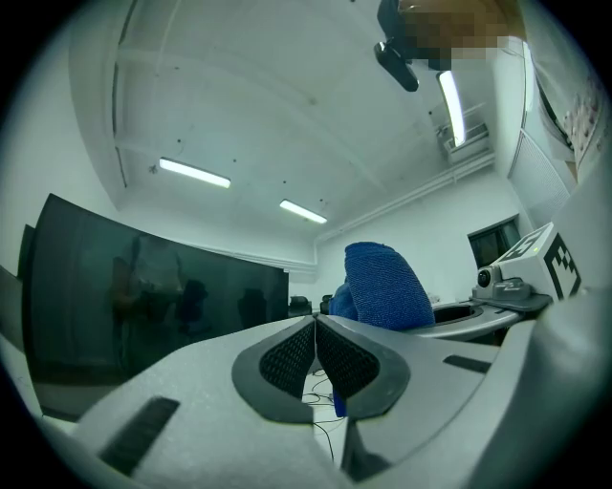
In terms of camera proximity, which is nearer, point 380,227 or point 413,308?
point 413,308

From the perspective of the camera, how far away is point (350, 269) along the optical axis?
0.126m

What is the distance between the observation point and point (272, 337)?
0.072m

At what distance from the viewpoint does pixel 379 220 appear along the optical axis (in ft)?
10.406

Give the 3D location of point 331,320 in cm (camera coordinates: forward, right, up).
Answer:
(10.0, 1.5, -5.7)

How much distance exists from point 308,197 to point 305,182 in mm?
435

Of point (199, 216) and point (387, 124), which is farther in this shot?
point (199, 216)

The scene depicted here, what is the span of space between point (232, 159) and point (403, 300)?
300.0cm

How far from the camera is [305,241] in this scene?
4216 mm

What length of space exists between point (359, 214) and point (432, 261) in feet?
7.500

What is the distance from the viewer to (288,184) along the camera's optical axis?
2.895 m

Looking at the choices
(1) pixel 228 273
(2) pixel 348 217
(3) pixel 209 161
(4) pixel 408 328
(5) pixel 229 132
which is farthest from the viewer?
(2) pixel 348 217

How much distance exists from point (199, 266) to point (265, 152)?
258.3cm

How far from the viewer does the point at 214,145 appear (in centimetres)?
187.8

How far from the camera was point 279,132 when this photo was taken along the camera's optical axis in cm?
188.7

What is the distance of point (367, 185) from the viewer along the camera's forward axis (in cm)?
301.4

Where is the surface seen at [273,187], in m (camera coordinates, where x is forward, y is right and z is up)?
(2.926, -0.806, 1.219)

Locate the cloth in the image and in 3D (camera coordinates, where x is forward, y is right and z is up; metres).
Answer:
(382, 287), at (0.105, 0.057, -0.035)
